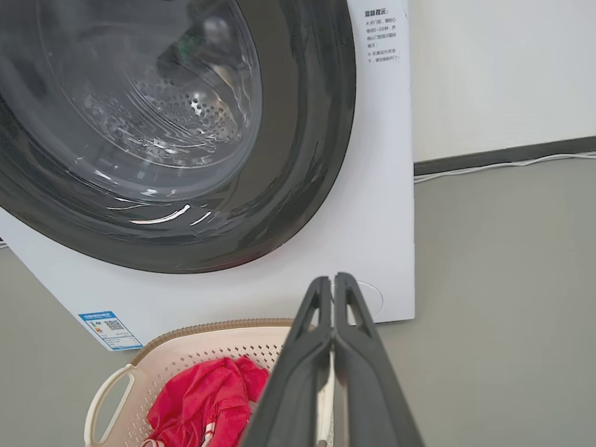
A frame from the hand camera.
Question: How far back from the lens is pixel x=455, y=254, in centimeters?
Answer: approximately 66.1 cm

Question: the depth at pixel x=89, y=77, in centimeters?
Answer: approximately 42.3 cm

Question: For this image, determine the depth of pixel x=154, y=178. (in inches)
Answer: approximately 18.2 in

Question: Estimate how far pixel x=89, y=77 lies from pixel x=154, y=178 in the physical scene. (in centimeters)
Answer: approximately 13.6 cm

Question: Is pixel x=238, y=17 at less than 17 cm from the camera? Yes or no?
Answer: no

